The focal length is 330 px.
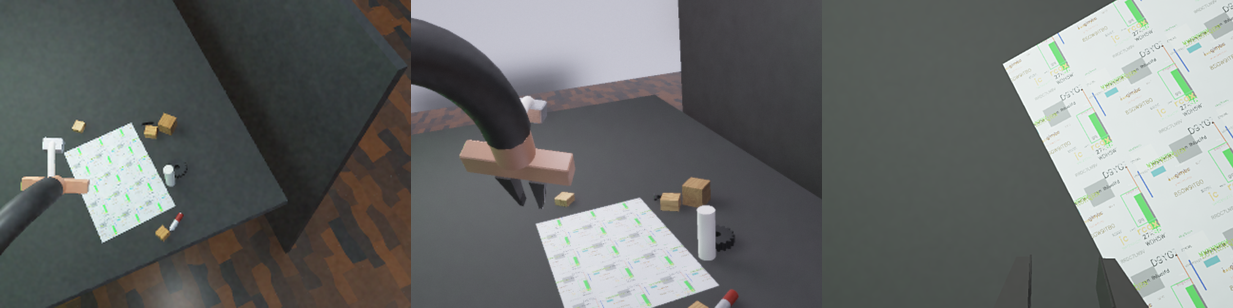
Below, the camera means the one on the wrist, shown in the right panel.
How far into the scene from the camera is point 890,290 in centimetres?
25.1

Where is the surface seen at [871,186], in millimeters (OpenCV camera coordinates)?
(-125, 26, 268)

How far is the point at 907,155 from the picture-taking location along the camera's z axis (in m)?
0.266

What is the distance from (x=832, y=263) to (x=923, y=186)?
9.5 centimetres

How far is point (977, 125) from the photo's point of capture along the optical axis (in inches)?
10.17

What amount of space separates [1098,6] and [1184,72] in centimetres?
8.3

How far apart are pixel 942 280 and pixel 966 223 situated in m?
0.045

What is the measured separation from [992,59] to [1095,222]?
5.88 inches

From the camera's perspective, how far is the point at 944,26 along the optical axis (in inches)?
10.99

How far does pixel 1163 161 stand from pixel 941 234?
170mm

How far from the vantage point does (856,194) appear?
10.61 inches

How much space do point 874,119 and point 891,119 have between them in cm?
1.5

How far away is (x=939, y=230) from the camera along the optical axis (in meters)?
0.251

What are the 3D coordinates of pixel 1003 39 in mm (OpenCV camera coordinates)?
(-19, -92, 266)

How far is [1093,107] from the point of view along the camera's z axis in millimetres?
242

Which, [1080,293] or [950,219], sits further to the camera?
[950,219]

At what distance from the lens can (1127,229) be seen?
223mm

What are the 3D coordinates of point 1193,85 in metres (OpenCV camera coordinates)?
(0.117, -0.048, 0.230)

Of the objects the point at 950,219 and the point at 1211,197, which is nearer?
the point at 1211,197

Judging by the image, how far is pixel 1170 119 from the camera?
0.753 feet
